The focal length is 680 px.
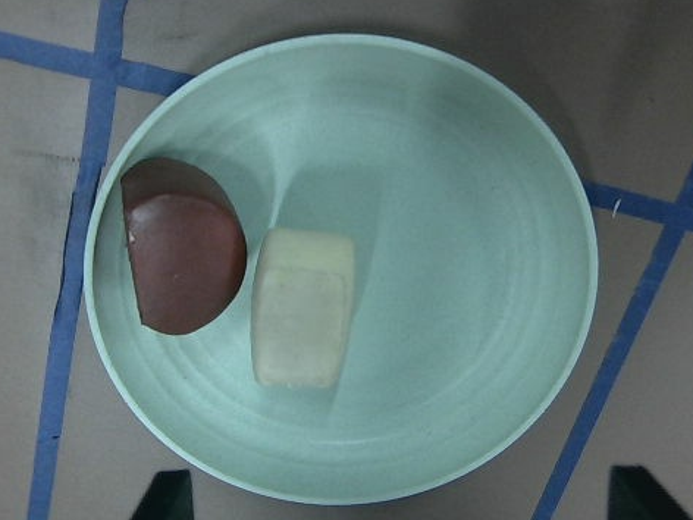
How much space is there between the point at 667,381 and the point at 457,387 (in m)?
0.100

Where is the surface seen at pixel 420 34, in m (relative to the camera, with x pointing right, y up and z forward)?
(0.028, 0.086, 0.255)

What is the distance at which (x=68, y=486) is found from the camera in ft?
1.067

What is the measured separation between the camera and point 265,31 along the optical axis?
25.2 cm

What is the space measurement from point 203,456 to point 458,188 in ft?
0.514

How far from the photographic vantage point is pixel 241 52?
0.836 ft

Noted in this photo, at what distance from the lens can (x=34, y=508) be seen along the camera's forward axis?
0.330 m

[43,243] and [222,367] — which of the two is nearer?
[43,243]

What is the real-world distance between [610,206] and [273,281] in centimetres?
14.7

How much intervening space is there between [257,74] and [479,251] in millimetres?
117

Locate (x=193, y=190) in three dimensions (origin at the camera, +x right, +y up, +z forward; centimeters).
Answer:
(-5.3, 2.4, 23.5)

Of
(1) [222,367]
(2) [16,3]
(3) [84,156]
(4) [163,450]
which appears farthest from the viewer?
(4) [163,450]

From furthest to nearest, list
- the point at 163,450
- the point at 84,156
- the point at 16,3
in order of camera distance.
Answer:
1. the point at 163,450
2. the point at 84,156
3. the point at 16,3

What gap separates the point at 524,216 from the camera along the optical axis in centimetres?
27.7

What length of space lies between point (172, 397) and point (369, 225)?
11.2 cm

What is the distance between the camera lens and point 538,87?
0.265 m

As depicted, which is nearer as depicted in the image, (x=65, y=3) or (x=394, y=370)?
(x=65, y=3)

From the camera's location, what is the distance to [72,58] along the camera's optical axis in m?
0.253

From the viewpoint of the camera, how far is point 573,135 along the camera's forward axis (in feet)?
0.894

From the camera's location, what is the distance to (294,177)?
0.886 ft

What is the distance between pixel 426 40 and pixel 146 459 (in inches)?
8.89

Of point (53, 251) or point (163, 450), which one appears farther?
point (163, 450)

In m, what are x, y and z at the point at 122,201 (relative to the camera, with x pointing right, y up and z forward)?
(-0.077, 0.020, 0.234)
